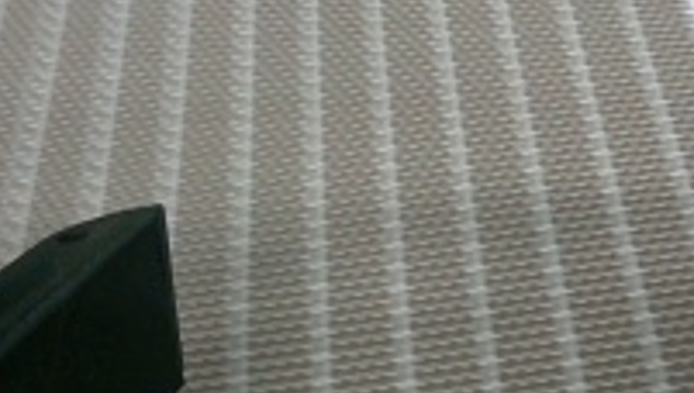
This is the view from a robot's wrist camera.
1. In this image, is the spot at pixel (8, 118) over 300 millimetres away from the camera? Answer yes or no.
No.
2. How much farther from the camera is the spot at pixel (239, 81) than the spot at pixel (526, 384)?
Around 35 millimetres.
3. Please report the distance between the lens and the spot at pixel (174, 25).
Around 155 millimetres.
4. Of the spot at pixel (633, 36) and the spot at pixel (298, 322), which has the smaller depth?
The spot at pixel (298, 322).
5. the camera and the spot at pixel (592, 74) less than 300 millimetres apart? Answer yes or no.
Yes.
